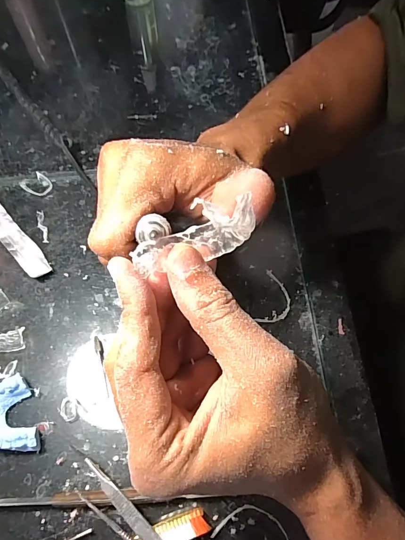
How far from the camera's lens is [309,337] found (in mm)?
279

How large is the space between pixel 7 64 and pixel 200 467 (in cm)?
47.6

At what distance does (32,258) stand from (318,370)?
10.30 inches

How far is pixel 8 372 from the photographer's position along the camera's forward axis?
26.2 centimetres

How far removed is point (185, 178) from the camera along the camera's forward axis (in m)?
0.18

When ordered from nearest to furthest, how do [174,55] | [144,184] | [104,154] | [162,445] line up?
[162,445] < [144,184] < [104,154] < [174,55]

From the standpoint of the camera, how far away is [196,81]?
0.42 m

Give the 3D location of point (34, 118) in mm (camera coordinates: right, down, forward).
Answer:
(-170, -144, 384)

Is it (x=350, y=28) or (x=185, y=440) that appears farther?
(x=350, y=28)

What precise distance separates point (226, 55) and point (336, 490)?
1.454 ft

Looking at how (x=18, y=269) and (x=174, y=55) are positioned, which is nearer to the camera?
(x=18, y=269)

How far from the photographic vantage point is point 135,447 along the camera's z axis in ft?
0.40

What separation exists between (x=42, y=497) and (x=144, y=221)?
21.1 centimetres

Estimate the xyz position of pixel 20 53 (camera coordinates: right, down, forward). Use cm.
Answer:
(-20.6, -23.3, 44.5)

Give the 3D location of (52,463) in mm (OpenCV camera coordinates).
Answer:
(-113, 146, 230)

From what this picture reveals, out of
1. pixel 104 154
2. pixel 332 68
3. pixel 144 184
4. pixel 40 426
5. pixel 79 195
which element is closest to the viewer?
pixel 144 184

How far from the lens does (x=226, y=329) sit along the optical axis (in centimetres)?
13.2

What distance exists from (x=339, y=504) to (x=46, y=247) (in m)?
0.30

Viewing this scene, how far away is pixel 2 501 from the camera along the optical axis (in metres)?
0.21

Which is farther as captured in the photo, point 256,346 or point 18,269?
point 18,269

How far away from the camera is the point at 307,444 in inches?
5.01

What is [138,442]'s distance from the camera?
0.12 m

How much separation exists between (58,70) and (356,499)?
487 millimetres
